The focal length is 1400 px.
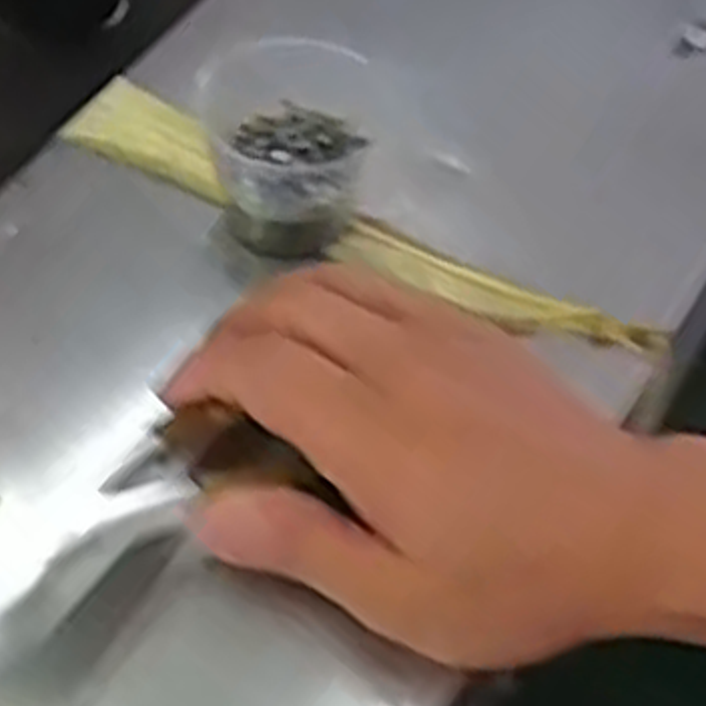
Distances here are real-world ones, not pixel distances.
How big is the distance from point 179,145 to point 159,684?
0.200m

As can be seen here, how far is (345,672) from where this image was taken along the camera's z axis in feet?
1.261

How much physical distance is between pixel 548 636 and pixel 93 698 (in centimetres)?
12.3

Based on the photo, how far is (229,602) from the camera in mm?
392

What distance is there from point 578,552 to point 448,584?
0.116 feet

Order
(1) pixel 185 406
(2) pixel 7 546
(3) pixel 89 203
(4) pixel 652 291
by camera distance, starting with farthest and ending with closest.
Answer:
(4) pixel 652 291
(3) pixel 89 203
(1) pixel 185 406
(2) pixel 7 546

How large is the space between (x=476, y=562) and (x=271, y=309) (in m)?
0.092

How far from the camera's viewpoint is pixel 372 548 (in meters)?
0.375

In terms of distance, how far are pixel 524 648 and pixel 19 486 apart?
0.510 feet

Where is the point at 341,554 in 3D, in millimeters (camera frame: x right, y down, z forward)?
(-3, 54, 376)

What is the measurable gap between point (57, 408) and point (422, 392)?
0.428ft

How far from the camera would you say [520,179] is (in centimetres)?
64.3

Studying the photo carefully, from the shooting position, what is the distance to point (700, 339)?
1.277 metres

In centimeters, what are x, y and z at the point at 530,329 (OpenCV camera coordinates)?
(5.7, -0.7, 45.9)

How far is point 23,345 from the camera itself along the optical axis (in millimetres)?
447

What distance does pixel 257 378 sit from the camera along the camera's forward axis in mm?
387

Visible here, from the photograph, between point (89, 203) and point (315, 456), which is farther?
point (89, 203)

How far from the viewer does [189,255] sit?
0.476 m

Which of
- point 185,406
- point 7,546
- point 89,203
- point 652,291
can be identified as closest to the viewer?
point 7,546

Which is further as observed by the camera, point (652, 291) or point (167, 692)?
point (652, 291)

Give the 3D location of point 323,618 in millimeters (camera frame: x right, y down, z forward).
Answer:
(-8, 73, 387)

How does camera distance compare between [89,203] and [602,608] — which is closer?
[602,608]

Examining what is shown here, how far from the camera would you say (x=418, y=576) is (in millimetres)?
375
